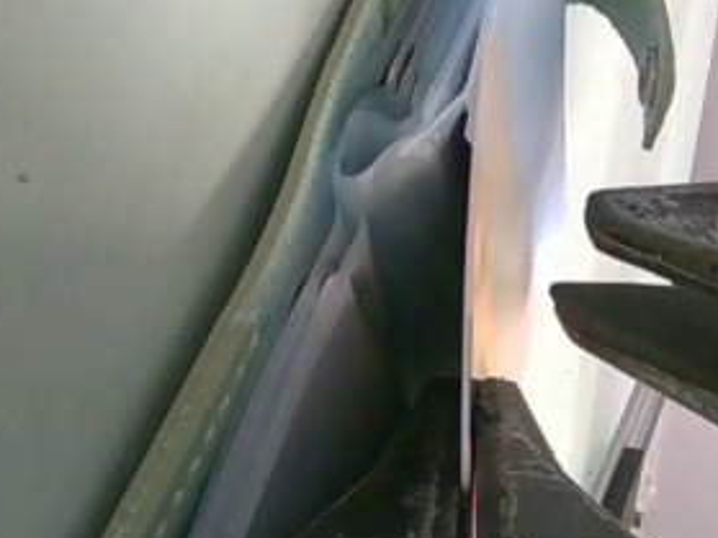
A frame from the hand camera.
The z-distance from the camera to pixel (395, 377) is 13 cm.
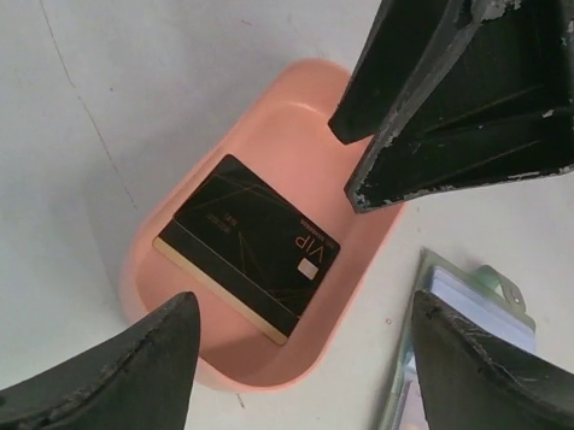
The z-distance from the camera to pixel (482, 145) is 18 cm.
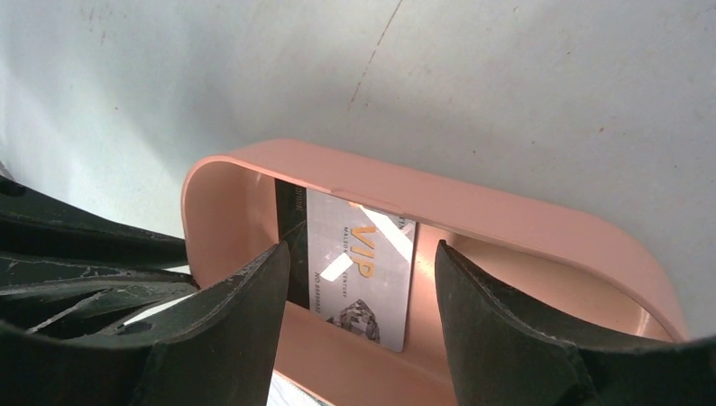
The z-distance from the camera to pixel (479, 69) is 13 cm.
